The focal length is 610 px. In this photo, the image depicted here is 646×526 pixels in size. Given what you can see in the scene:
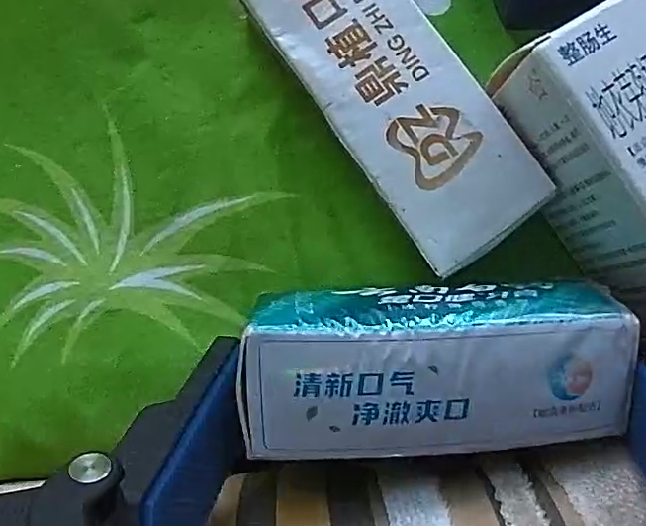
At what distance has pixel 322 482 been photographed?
11.7 centimetres

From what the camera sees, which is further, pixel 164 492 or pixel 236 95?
pixel 236 95

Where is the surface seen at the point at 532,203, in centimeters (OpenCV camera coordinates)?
(4.2, -1.2, 11.7)

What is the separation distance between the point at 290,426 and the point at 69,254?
0.069 m

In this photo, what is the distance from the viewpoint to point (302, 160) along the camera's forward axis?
13.5cm

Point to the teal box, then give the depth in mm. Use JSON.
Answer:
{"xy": [435, 371], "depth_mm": 98}

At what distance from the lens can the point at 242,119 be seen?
0.137m

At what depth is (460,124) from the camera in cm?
11.9

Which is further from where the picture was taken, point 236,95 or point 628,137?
point 236,95

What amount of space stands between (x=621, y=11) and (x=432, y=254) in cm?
6.1

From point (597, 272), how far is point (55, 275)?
0.401ft

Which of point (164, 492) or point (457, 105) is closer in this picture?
point (164, 492)

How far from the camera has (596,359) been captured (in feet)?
0.323

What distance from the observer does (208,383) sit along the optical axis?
0.344 feet

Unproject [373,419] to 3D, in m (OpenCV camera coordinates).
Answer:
(0.008, 0.026, 0.100)

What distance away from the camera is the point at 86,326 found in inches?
5.21

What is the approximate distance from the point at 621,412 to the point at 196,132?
0.108 m

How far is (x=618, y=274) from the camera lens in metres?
0.115
